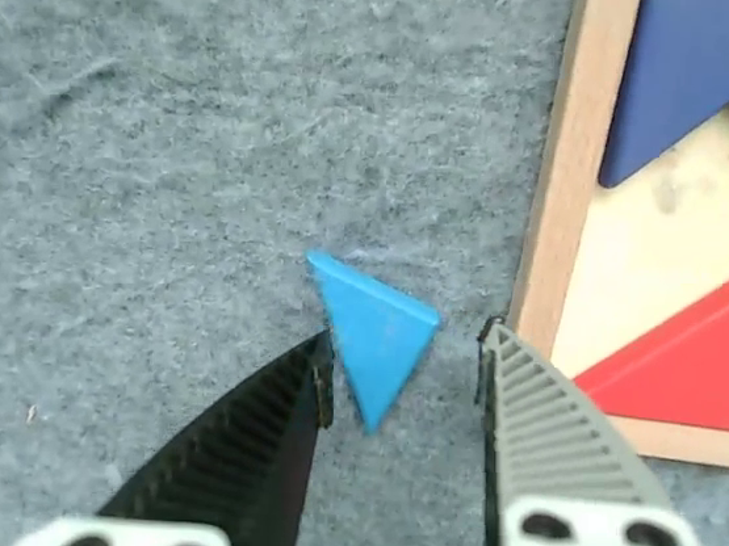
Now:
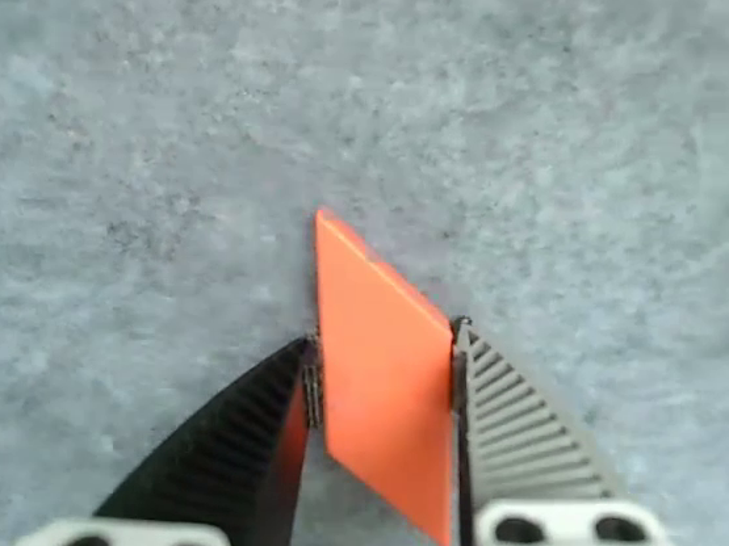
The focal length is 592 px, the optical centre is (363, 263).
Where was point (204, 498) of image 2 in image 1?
on the gripper
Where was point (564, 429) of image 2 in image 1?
on the gripper
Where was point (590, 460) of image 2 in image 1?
on the gripper
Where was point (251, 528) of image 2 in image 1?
on the gripper
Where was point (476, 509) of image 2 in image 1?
on the gripper
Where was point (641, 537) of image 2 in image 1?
on the gripper
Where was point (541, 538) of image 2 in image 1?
on the gripper
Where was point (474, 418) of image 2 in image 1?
on the gripper
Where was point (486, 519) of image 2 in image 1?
on the gripper
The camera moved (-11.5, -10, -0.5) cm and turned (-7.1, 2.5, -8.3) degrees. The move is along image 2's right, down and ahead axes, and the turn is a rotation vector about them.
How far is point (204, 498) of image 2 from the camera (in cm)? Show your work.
Match in image 1: it moves with the camera, so can't triangulate
Depth by eye ≈ 8.4 cm
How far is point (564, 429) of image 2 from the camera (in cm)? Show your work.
Match in image 1: it moves with the camera, so can't triangulate
Depth by eye ≈ 9.5 cm
